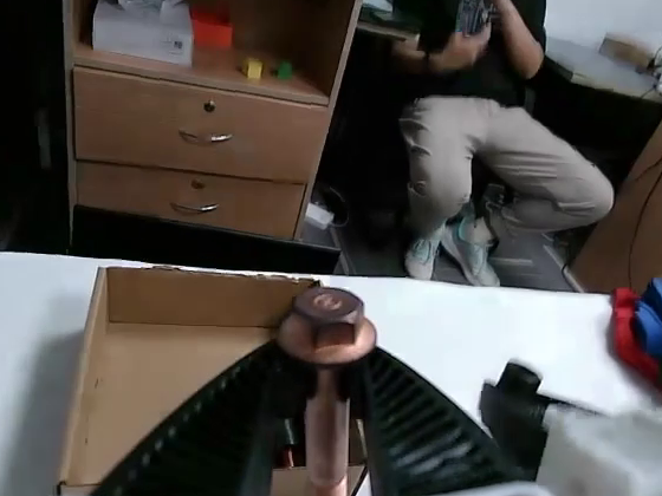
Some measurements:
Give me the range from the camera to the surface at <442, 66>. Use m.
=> 1.544 m
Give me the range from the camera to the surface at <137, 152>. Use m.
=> 1.139 m
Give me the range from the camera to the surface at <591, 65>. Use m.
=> 2.011 m
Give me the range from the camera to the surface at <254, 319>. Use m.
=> 0.415 m
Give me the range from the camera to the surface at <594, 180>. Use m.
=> 1.552 m
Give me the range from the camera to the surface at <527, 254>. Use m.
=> 2.177 m
